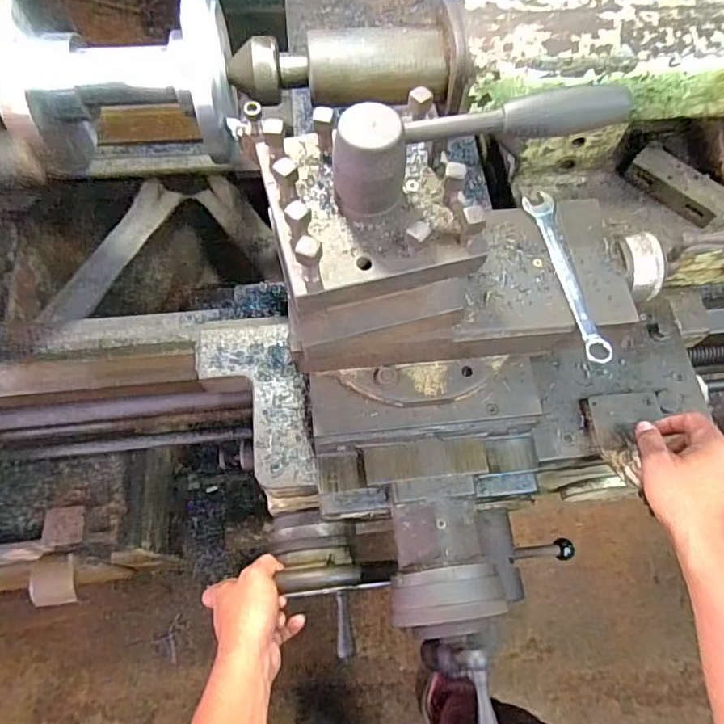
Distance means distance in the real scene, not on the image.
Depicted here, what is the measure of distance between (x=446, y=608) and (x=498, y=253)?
32.0 centimetres

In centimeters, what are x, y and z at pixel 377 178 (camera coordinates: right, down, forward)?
(1.1, -12.0, 36.2)

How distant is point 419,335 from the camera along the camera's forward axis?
49.1cm

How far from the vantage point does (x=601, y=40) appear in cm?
49.1

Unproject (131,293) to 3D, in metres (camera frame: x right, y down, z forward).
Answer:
(-0.353, -0.106, 0.883)

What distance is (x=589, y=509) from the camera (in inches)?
57.03

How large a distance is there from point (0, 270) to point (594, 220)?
0.735m

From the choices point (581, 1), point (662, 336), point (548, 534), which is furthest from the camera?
point (548, 534)

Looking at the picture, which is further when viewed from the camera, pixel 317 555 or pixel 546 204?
pixel 317 555

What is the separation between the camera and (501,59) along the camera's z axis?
0.490 m

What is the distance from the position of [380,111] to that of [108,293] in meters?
0.604

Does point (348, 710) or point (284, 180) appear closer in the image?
point (284, 180)

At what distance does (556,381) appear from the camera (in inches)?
24.08

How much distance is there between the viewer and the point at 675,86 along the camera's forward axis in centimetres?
52.8

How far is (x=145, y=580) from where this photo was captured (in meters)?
1.354

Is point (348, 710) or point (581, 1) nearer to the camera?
point (581, 1)

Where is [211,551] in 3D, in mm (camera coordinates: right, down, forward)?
(-354, 445, 1392)

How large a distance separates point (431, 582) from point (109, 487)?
2.305 feet

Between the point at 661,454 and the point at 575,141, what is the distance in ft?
1.141

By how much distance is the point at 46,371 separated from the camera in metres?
0.644

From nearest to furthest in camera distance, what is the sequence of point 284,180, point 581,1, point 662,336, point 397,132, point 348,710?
point 397,132 < point 284,180 < point 581,1 < point 662,336 < point 348,710

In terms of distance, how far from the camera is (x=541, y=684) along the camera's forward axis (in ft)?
4.274

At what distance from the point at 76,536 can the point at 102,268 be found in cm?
42.2
